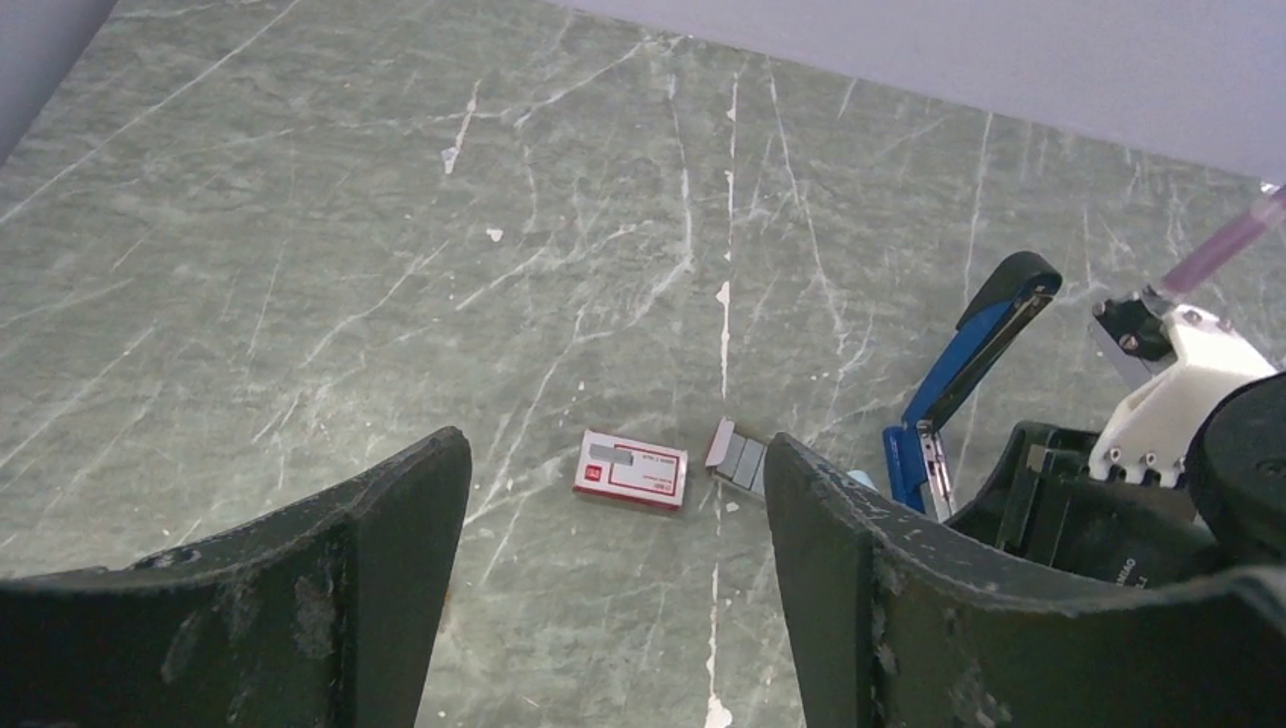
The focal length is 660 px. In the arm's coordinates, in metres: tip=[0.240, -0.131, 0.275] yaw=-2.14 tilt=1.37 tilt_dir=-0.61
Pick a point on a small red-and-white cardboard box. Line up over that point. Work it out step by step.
Small red-and-white cardboard box: pixel (627, 469)
Going straight down, the gripper lands at: (527, 605)
Gap right in the image ≈ 0.053 m
Gap up in the image ≈ 0.082 m
Image right, in the arm's axes = (cos(yaw), sin(yaw)) = (cos(-2.14), sin(-2.14)) = (-0.539, -0.842)
Image up, in the arm's axes = (-sin(yaw), cos(yaw)) = (0.842, -0.539)
Move = gap right × image right + gap up × image up = 0.053 × (-0.539, -0.842) + 0.082 × (0.842, -0.539) = (0.040, -0.089) m
Target = tip + move = (0.240, -0.131) + (0.040, -0.089) = (0.280, -0.220) m
Length of the move = √(0.040² + (-0.089)²) = 0.098 m
Lined up before the move (within 0.02 m)? 0.098 ≥ 0.02, so no
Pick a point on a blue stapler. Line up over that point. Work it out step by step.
Blue stapler: pixel (1024, 281)
Going straight down, the gripper lands at: (527, 605)
Gap right in the image ≈ 0.247 m
Gap up in the image ≈ 0.159 m
Image right, in the arm's axes = (cos(yaw), sin(yaw)) = (cos(-2.14), sin(-2.14)) = (-0.539, -0.842)
Image up, in the arm's axes = (-sin(yaw), cos(yaw)) = (0.842, -0.539)
Move = gap right × image right + gap up × image up = 0.247 × (-0.539, -0.842) + 0.159 × (0.842, -0.539) = (0.001, -0.294) m
Target = tip + move = (0.240, -0.131) + (0.001, -0.294) = (0.241, -0.425) m
Length of the move = √(0.001² + (-0.294)²) = 0.294 m
Lined up before the move (within 0.02 m)? 0.294 ≥ 0.02, so no
